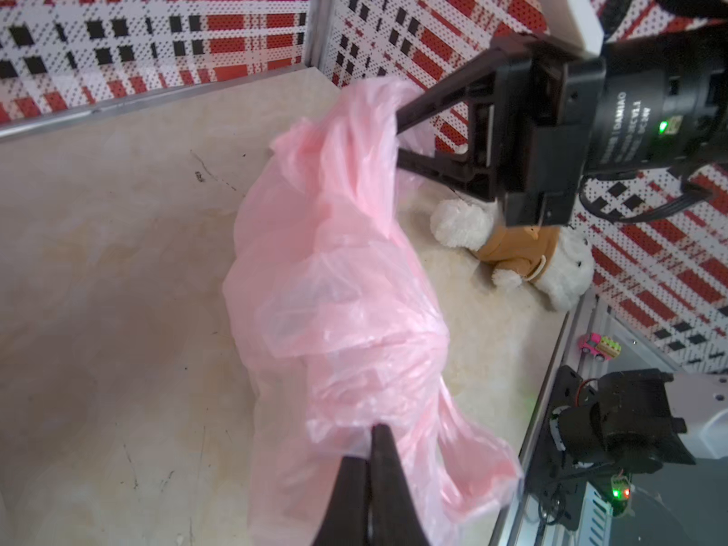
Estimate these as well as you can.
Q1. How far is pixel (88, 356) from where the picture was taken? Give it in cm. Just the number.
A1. 30.2

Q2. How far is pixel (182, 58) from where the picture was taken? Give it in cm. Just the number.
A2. 50.1

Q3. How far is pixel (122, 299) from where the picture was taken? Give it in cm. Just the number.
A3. 33.6

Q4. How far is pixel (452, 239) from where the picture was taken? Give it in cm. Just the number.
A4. 46.9

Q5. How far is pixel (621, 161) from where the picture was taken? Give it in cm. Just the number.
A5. 13.9

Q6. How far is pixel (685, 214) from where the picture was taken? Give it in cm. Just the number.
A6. 48.1

